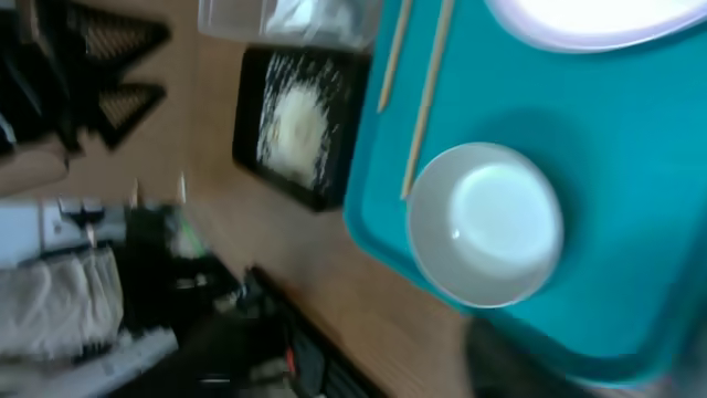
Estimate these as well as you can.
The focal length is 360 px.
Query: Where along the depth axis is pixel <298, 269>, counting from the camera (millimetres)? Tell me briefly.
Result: From where the picture was taken, pixel <298, 269> is about 519mm away.
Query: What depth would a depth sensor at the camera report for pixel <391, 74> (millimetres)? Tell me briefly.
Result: The camera is separated from pixel <391, 74> by 372mm.
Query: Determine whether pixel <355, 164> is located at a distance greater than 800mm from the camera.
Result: No
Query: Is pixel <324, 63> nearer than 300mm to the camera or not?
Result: No
